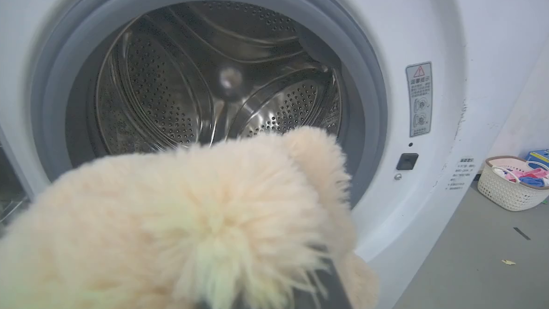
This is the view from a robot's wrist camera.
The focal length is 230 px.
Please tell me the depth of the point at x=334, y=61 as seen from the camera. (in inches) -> 9 inches or so.
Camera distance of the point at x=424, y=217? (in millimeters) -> 291 millimeters, roughly.
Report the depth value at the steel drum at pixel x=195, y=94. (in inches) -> Depth: 21 inches.
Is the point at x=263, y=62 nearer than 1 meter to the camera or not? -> yep
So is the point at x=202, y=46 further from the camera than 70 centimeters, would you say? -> nope
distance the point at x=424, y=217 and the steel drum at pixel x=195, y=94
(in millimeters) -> Just about 513 millimeters.
